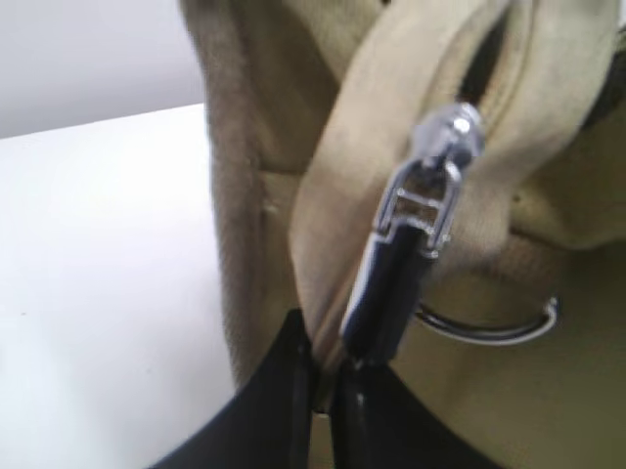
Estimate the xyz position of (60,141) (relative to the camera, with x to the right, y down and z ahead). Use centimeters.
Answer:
(-19.1, -5.9, 36.8)

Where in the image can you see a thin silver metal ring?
(489,332)

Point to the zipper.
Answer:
(416, 219)

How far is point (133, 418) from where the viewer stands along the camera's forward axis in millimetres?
199

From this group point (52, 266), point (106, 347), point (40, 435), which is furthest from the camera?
point (52, 266)

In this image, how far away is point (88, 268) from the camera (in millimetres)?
265

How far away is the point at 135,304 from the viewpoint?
24.8 centimetres

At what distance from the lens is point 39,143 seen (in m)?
0.361

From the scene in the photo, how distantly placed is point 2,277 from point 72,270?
0.108 ft

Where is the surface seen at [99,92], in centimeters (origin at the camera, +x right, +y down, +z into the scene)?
(-18.5, -10.9, 42.0)

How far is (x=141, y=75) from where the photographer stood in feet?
1.439

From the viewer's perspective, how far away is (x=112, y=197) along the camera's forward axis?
0.319 meters

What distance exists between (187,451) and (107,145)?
1.148 feet

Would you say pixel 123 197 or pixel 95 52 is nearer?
pixel 123 197

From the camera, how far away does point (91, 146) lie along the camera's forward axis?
0.368m

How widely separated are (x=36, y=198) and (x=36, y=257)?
0.192 ft

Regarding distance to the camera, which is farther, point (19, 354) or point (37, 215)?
point (37, 215)

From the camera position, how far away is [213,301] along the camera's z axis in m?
0.256

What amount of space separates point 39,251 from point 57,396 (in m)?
0.098
